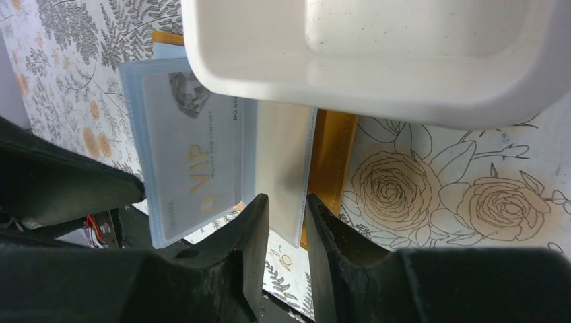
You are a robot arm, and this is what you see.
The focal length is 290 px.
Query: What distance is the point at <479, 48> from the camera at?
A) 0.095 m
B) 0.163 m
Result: A) 0.095 m
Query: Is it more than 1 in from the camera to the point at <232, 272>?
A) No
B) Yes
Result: B) Yes
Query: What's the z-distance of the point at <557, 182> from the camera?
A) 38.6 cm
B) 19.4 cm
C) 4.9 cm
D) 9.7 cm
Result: D) 9.7 cm
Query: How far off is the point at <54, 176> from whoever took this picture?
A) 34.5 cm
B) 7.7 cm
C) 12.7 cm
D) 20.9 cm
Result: C) 12.7 cm
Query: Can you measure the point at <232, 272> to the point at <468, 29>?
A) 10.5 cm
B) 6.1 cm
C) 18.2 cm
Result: A) 10.5 cm
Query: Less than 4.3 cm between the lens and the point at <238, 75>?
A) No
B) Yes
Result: A) No
